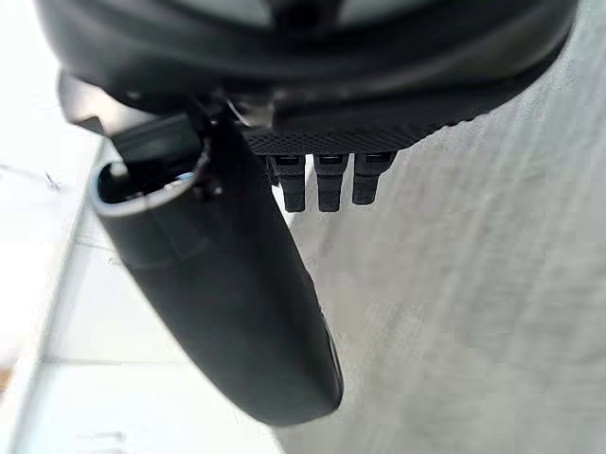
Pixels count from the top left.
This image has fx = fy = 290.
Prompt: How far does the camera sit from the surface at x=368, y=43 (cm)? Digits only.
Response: 4.4

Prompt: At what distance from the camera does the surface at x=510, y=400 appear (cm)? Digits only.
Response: 53.6

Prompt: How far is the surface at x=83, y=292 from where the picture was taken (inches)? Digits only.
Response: 34.3

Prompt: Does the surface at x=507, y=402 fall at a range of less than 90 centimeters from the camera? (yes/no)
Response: yes

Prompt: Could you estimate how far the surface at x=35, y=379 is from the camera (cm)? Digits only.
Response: 82.7

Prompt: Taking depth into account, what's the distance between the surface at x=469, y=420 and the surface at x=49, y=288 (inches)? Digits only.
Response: 43.5

